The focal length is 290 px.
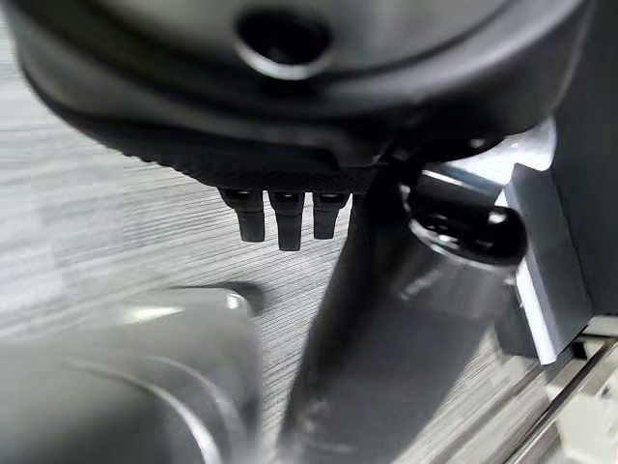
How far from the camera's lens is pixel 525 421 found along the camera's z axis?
86.0 centimetres

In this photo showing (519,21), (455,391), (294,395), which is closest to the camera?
(519,21)

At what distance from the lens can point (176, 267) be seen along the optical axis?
20.72 inches

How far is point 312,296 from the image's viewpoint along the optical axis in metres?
0.628

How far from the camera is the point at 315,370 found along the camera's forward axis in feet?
0.292

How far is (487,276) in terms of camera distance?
0.061 meters

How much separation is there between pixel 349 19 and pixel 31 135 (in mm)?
650

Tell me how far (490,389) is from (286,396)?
589mm

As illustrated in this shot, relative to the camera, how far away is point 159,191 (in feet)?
1.734

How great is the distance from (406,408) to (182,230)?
53.8 cm

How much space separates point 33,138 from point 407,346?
0.661 m

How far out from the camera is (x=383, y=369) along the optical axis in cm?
7.6

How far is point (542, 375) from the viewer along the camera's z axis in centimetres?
91.6

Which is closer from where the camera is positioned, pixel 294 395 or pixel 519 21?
pixel 519 21

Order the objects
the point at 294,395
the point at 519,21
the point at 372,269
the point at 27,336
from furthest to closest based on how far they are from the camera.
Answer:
the point at 27,336, the point at 294,395, the point at 372,269, the point at 519,21

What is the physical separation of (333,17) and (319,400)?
0.094 m

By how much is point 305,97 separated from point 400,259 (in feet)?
0.124

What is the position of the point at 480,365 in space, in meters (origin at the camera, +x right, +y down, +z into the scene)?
(0.432, 0.336, 0.805)

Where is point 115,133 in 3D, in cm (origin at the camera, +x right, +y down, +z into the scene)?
(-4.3, -2.2, 6.0)

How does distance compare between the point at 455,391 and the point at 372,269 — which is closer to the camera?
the point at 372,269

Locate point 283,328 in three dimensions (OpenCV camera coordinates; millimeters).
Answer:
(-80, 172, 593)

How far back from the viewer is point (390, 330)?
71mm

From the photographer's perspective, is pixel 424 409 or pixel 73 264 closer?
pixel 424 409
